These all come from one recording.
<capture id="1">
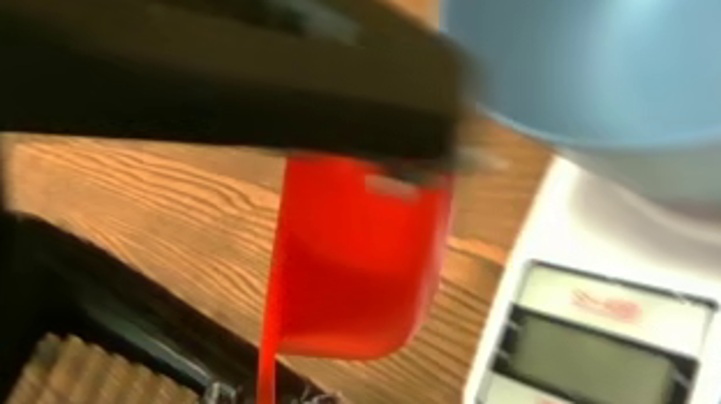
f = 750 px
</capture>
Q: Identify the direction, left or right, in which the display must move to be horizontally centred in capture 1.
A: left
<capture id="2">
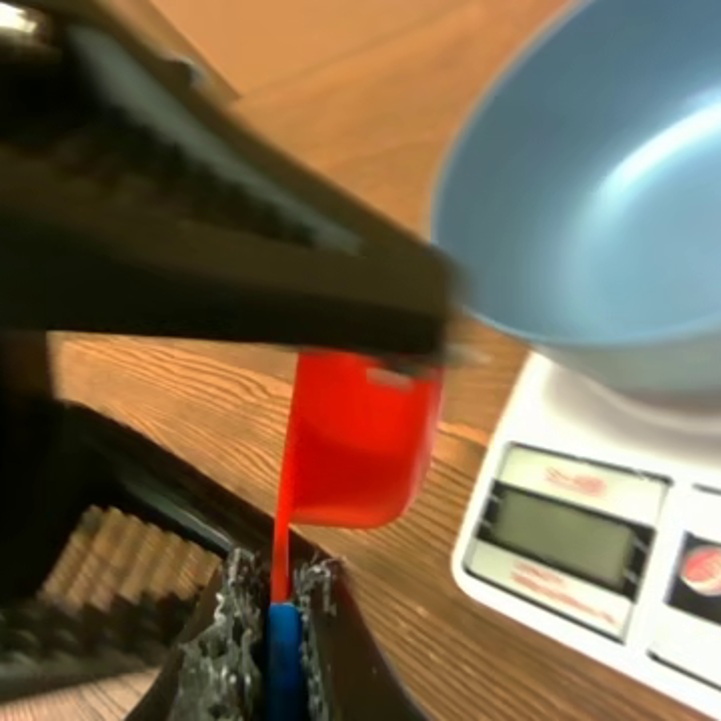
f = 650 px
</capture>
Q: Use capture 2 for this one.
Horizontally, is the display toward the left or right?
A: right
